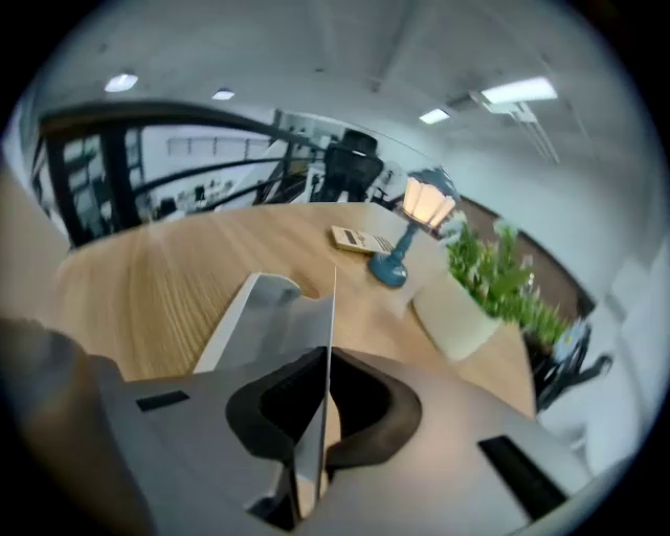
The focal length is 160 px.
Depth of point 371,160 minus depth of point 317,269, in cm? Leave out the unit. 88.9
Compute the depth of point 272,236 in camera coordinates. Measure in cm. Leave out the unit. 25.8
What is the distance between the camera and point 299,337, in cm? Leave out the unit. 13.7
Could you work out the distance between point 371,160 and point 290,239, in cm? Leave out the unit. 125.5
